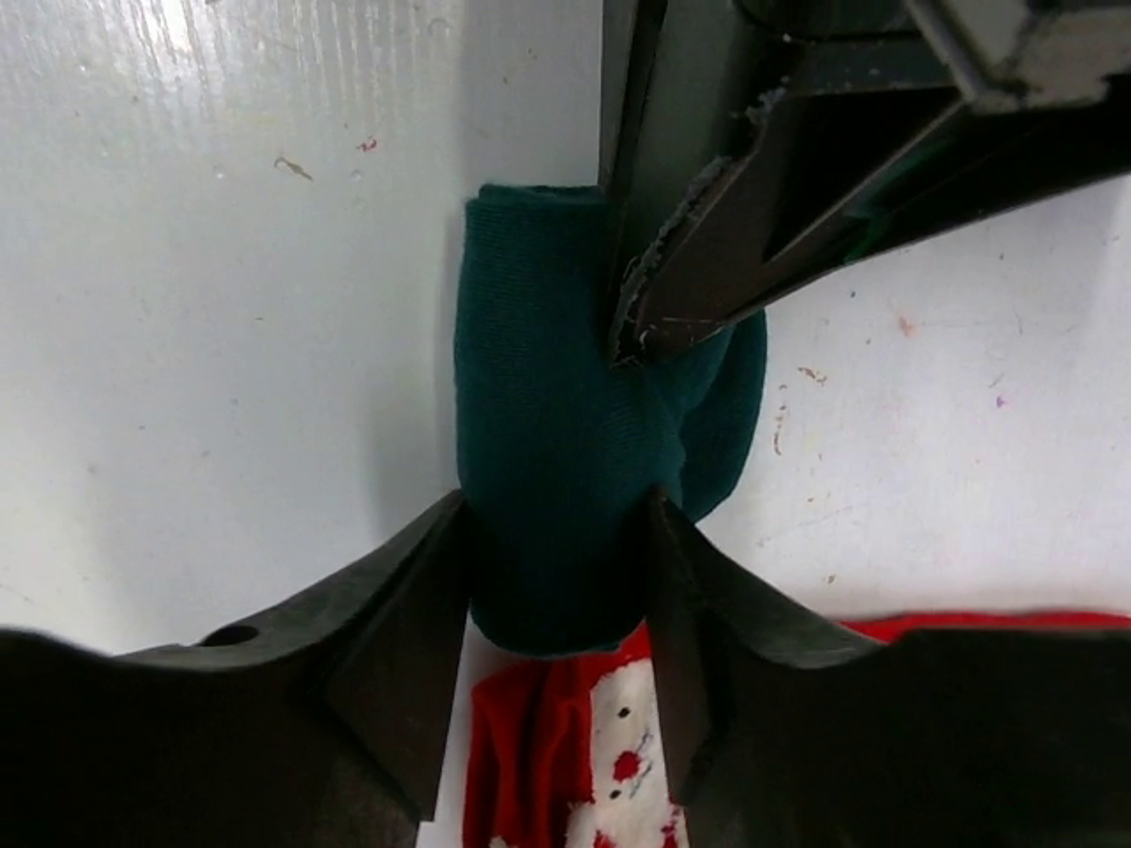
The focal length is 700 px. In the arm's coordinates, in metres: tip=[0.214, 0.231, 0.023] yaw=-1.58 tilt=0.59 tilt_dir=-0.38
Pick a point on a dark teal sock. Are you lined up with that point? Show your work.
Dark teal sock: at (568, 437)
Spot straight below the gripper: (555, 506)
Offset right in the image ≈ -0.001 m
Offset up in the image ≈ 0.023 m
Image right, in the arm's axes = (cos(yaw), sin(yaw)) = (cos(-1.58), sin(-1.58)) = (-0.009, -1.000)
Image up, in the arm's axes = (-sin(yaw), cos(yaw)) = (1.000, -0.009)
Move = offset right × image right + offset up × image up = -0.001 × (-0.009, -1.000) + 0.023 × (1.000, -0.009) = (0.023, 0.001) m
Goal = tip + move = (0.214, 0.231) + (0.023, 0.001) = (0.237, 0.232) m
Length of the move = √(0.023² + 0.001²) = 0.023 m
Lined up (within 0.02 m)? 0.023 ≥ 0.02, so no
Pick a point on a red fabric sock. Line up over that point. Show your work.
Red fabric sock: at (568, 760)
Spot straight below the gripper: (555, 506)
Offset right in the image ≈ 0.002 m
Offset up in the image ≈ -0.067 m
Image right, in the arm's axes = (cos(yaw), sin(yaw)) = (cos(-1.58), sin(-1.58)) = (-0.009, -1.000)
Image up, in the arm's axes = (-sin(yaw), cos(yaw)) = (1.000, -0.009)
Move = offset right × image right + offset up × image up = 0.002 × (-0.009, -1.000) + (-0.067) × (1.000, -0.009) = (-0.067, -0.001) m
Goal = tip + move = (0.214, 0.231) + (-0.067, -0.001) = (0.147, 0.230) m
Length of the move = √((-0.067)² + (-0.001)²) = 0.067 m
Lined up already (within 0.02 m)? 0.067 ≥ 0.02, so no
